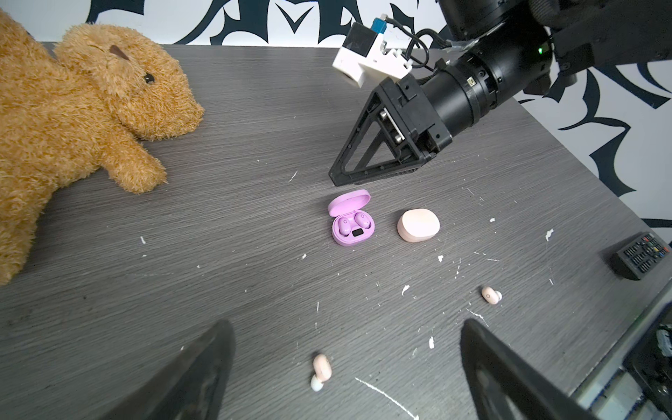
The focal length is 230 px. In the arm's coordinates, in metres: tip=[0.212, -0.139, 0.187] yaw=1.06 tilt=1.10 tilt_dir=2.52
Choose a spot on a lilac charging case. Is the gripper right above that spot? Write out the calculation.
Lilac charging case: pixel (344, 207)
Going straight down, the gripper lands at: (305, 363)
Gap right in the image ≈ 0.033 m
Gap up in the image ≈ 0.157 m
Image right, in the arm's axes = (cos(yaw), sin(yaw)) = (cos(1.06), sin(1.06)) = (0.489, 0.872)
Image up, in the arm's axes = (-sin(yaw), cos(yaw)) = (-0.872, 0.489)
Move = gap right · image right + gap up · image up = 0.033 · (0.489, 0.872) + 0.157 · (-0.872, 0.489) = (-0.121, 0.106) m
Target = tip + move = (0.212, -0.139) + (-0.121, 0.106) = (0.091, -0.033) m
Length of the move = √((-0.121)² + 0.106²) = 0.161 m
Lined up (within 0.02 m)? 0.161 ≥ 0.02, so no
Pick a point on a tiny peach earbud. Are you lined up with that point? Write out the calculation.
Tiny peach earbud: pixel (491, 295)
Going straight down, the gripper lands at: (305, 363)
Gap right in the image ≈ 0.238 m
Gap up in the image ≈ 0.070 m
Image right, in the arm's axes = (cos(yaw), sin(yaw)) = (cos(1.06), sin(1.06)) = (0.489, 0.872)
Image up, in the arm's axes = (-sin(yaw), cos(yaw)) = (-0.872, 0.489)
Move = gap right · image right + gap up · image up = 0.238 · (0.489, 0.872) + 0.070 · (-0.872, 0.489) = (0.055, 0.242) m
Target = tip + move = (0.212, -0.139) + (0.055, 0.242) = (0.267, 0.103) m
Length of the move = √(0.055² + 0.242²) = 0.248 m
Lined up (within 0.02 m)? 0.248 ≥ 0.02, so no
